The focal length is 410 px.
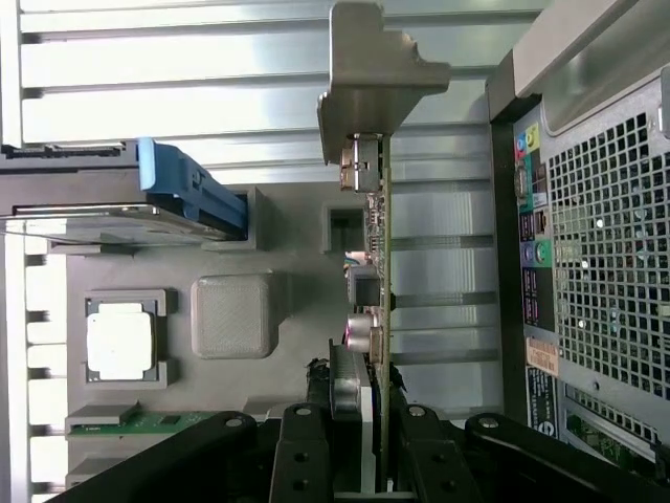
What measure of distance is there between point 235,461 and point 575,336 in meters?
0.192

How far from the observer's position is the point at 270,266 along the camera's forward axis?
0.285 metres

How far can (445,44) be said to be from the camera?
0.947ft

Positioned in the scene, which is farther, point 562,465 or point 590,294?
point 590,294

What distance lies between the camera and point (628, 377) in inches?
6.89

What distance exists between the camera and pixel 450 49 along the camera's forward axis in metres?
0.289

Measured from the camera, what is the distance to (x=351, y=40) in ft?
0.288

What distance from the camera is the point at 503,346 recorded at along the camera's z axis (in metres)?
0.272

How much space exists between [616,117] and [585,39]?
0.117 feet

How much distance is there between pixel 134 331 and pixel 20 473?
0.139 meters

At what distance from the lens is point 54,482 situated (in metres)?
0.288

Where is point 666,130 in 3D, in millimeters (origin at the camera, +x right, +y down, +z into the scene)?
(113, -43, 138)

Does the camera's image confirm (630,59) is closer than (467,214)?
Yes

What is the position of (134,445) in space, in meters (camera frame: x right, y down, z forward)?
(-0.136, 0.129, 0.279)

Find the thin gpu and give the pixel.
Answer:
(377, 241)

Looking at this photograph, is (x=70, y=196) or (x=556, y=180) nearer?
(x=70, y=196)

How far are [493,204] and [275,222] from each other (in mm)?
148

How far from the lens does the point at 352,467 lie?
0.364 ft
